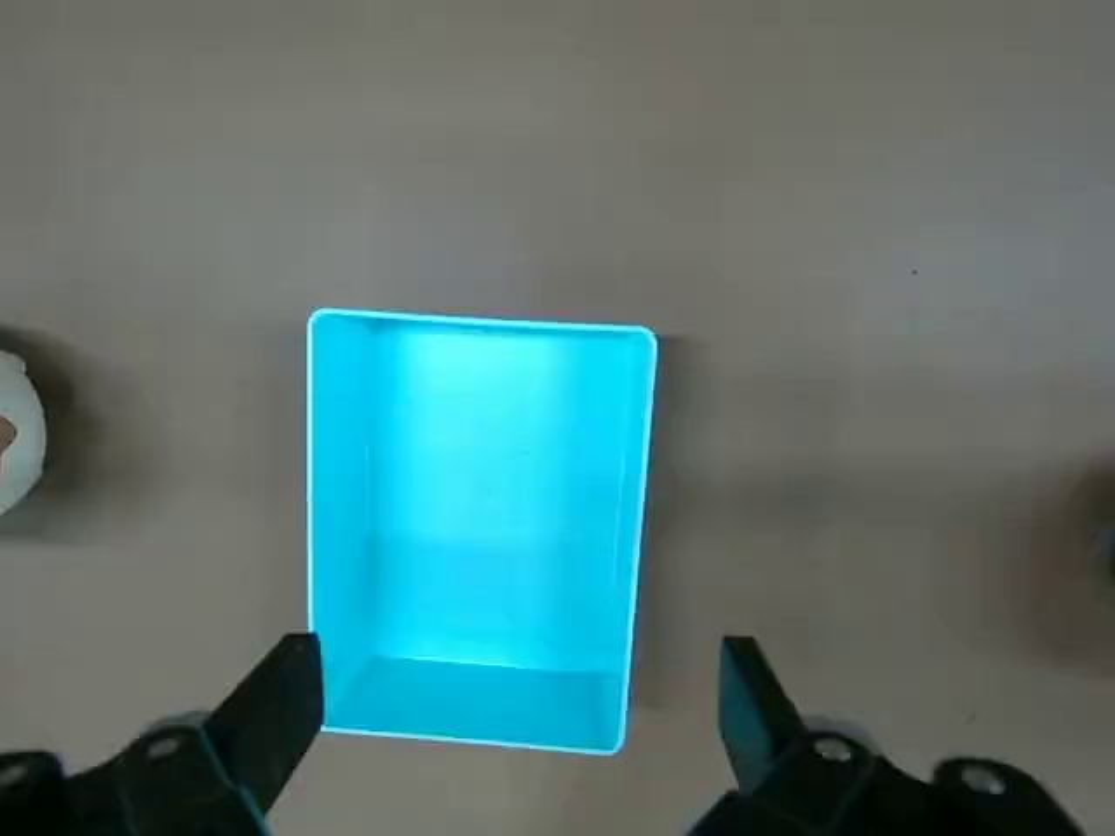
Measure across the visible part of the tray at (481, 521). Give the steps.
Actual span ≈ 32.9 cm
Edges: (459, 741), (483, 318)
Apparent span = √((483 - 459)² + (741 - 318)²) = 424 px
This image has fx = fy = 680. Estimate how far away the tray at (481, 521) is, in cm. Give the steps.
Distance from the camera = focal length × actual span / apparent span = 680 × 32.9 / 424 = 52.8 cm
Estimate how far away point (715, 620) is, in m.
0.590
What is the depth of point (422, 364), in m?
0.564
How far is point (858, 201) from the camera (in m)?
0.529
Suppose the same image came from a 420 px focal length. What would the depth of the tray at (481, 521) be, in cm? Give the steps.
Distance from the camera = focal length × actual span / apparent span = 420 × 32.9 / 424 = 32.6 cm
